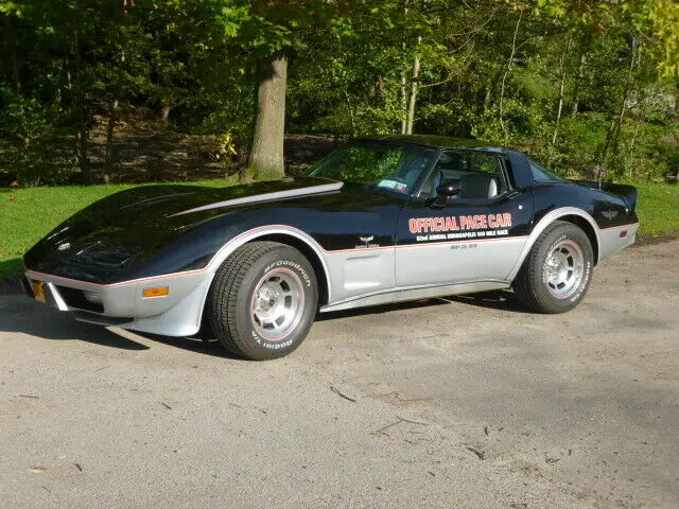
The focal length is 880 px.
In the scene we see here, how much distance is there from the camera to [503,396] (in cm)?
514

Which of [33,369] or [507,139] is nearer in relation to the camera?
[33,369]

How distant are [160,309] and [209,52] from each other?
1042 centimetres

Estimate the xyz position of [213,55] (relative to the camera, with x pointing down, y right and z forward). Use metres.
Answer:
(-3.29, -2.08, 14.61)

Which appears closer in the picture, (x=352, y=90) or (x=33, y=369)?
(x=33, y=369)

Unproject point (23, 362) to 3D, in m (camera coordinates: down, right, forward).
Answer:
(0.65, -1.92, 5.37)

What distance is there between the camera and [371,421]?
462 cm

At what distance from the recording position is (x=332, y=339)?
6.17 m

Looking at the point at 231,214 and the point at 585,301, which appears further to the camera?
the point at 585,301

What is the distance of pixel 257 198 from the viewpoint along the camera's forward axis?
6047 millimetres

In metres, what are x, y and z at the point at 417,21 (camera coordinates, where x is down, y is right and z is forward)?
(-3.57, 1.20, 13.54)

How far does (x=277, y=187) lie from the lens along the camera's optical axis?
6.46 metres

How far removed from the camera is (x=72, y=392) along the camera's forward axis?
15.9 ft

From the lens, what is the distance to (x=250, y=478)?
3.86 meters

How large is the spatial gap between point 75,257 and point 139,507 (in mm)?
2365

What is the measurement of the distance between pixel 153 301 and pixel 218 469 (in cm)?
159

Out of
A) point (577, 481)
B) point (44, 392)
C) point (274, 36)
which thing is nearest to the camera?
point (577, 481)

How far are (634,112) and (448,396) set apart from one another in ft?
48.2

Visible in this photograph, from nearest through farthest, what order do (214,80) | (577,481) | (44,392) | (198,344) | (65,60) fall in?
(577,481)
(44,392)
(198,344)
(214,80)
(65,60)

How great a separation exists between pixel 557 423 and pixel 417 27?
951 centimetres

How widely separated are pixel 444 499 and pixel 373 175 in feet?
11.2

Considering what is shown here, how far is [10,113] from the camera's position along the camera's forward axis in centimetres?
1459

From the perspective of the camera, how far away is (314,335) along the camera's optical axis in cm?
626
